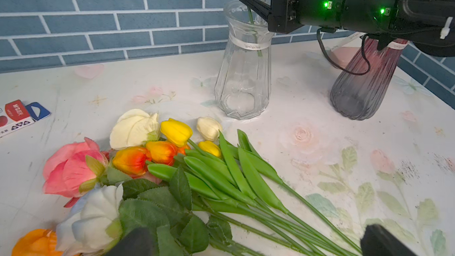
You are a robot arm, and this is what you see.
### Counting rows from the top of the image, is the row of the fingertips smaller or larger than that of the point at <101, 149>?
The row number is larger for the fingertips.

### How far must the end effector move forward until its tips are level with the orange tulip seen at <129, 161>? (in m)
0.153 meters along the approach axis.

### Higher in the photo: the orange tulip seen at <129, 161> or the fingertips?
In the photo, the orange tulip seen at <129, 161> appears higher than the fingertips.

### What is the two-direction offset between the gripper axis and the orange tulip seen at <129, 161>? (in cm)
You'd move 15.7 centimeters to the left and 9.8 centimeters down.

